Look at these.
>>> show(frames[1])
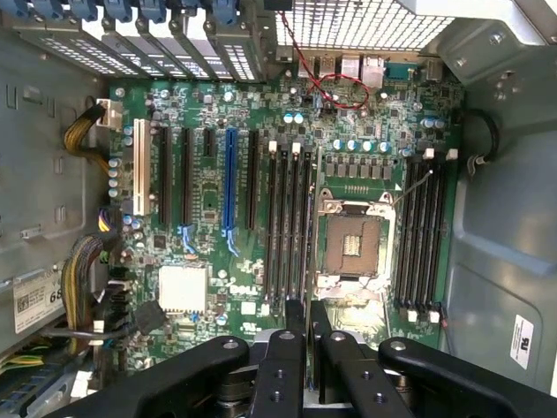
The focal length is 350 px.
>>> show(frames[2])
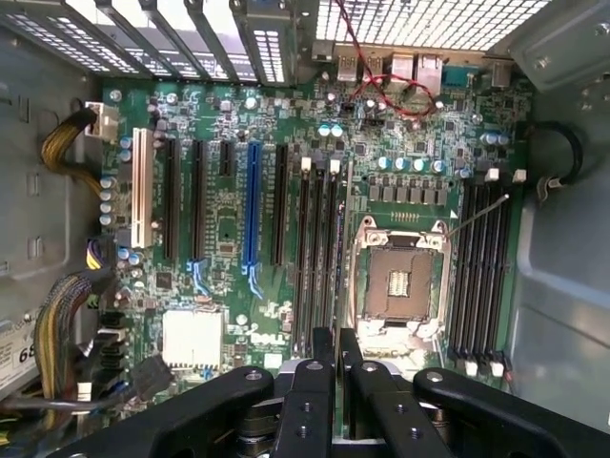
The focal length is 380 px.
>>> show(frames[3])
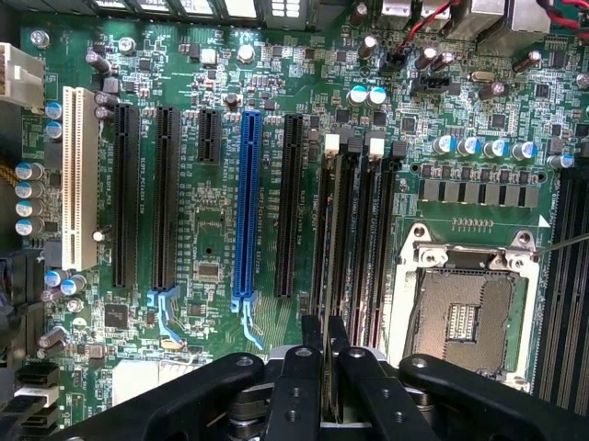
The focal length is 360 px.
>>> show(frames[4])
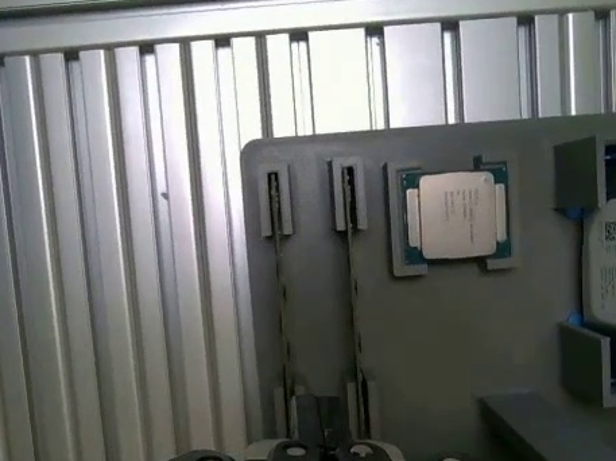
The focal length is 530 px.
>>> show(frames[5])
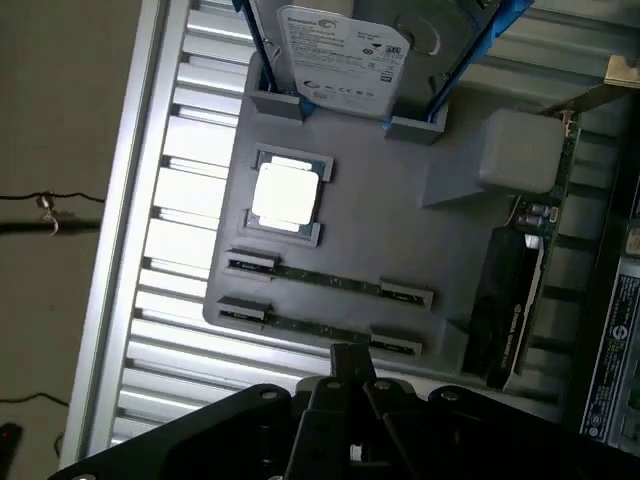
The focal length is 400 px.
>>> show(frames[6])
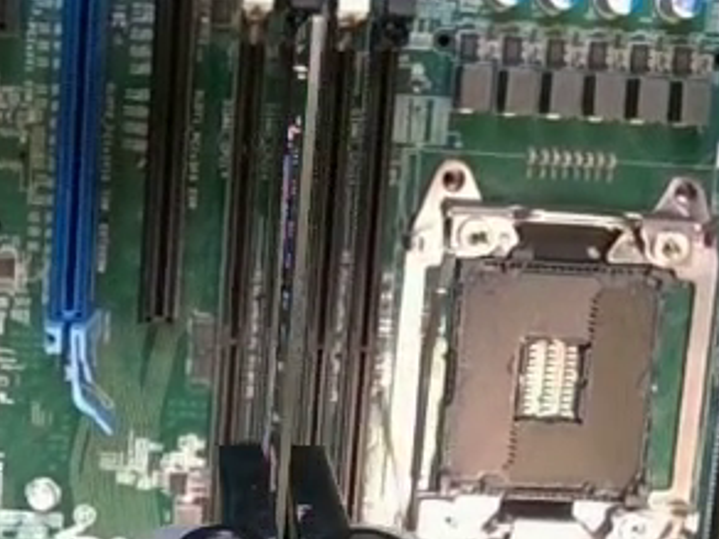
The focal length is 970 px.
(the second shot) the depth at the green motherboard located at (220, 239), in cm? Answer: Roughly 28.9 centimeters from the viewpoint.
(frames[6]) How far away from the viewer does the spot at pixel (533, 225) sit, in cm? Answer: Estimated at 24.0 centimeters.
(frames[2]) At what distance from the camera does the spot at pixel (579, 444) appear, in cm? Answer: I'd say 7.3 centimeters.
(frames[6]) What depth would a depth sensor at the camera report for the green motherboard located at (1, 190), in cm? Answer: It's about 21.8 centimeters away.
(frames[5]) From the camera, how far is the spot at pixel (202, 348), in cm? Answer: I'd estimate 30.5 centimeters.
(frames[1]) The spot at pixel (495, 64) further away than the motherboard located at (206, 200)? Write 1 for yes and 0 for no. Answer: 0
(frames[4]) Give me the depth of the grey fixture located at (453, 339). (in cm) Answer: I'd estimate 28.3 centimeters.
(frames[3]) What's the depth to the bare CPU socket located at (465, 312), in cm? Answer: The bare CPU socket located at (465, 312) sits about 19.1 centimeters away.
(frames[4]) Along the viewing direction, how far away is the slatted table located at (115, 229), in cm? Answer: Somewhere near 28.2 centimeters.
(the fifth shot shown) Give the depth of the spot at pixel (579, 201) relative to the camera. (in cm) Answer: About 29.1 centimeters.
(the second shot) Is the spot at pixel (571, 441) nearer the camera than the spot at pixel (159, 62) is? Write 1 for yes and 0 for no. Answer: 1
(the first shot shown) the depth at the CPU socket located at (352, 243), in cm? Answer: Depth: 32.5 centimeters.
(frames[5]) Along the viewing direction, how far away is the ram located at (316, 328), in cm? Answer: Roughly 28.9 centimeters from the viewpoint.
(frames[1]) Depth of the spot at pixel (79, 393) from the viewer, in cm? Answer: Approximately 29.1 centimeters.
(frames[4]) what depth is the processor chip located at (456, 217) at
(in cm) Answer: 26.8 centimeters.
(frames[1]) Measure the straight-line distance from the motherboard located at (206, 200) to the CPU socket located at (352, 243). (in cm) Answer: Looks like 14.3 centimeters.
